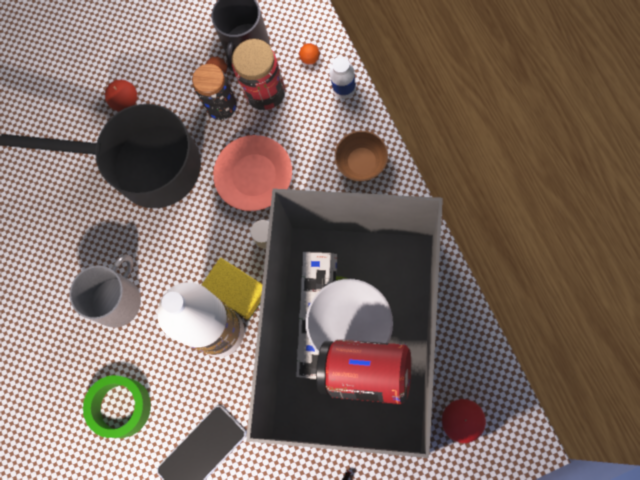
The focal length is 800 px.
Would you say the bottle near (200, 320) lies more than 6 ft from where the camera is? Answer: Nope
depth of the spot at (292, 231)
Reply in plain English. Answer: The picture puts the spot at (292, 231) at a depth of 4.7 ft.
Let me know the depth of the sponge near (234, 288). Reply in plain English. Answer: Relative to the camera, the sponge near (234, 288) sits at a depth of 4.6 ft.
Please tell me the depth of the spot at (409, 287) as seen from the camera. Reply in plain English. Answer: The camera is separated from the spot at (409, 287) by 4.6 ft.
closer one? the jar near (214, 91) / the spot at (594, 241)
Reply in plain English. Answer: For the jar near (214, 91) versus the spot at (594, 241), closer to the camera is the jar near (214, 91).
